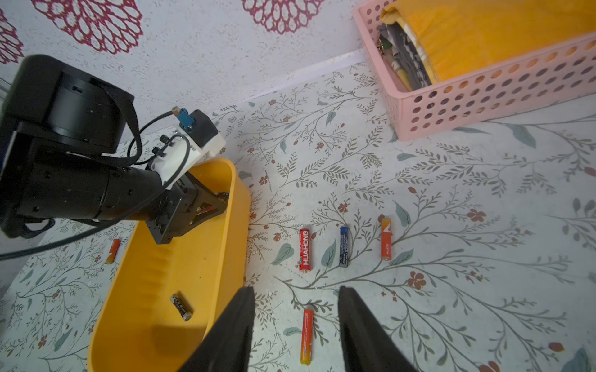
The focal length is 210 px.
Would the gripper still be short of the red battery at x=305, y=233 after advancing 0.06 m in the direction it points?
yes

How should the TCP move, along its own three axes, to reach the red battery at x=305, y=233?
1.1 cm to the right, then 8.3 cm down, then 14.6 cm forward

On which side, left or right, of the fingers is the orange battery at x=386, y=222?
right

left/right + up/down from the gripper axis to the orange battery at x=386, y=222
10.2 cm to the right, then 5.7 cm down

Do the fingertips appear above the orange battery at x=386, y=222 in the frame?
no

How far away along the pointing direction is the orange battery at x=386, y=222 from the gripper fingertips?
13.2 cm

